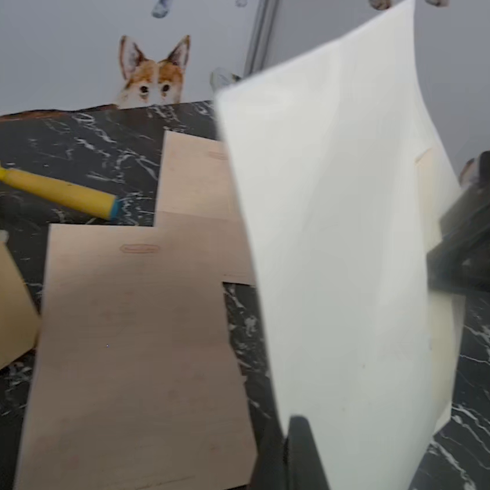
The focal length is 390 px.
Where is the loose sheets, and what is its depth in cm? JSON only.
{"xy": [136, 349], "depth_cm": 29.8}
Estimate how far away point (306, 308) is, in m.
0.091
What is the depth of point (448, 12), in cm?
64.3
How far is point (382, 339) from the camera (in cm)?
13.0
